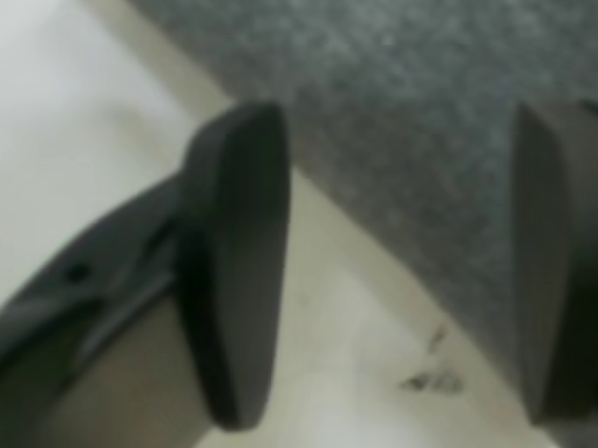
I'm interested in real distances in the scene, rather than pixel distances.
Q: Any idea how far pixel column 329, row 356 is from pixel column 150, row 438?
A: Approximately 0.101m.
Q: Please estimate how far pixel column 474, row 84 lies from pixel column 387, row 300.
A: Close to 0.056m.
Q: Next, the distance between pixel column 579, row 395 and pixel column 464, row 14.
A: Approximately 0.097m.
Q: which of pixel column 329, row 356 and pixel column 579, row 395 does the camera see from farther away
A: Pixel column 329, row 356 is deeper.
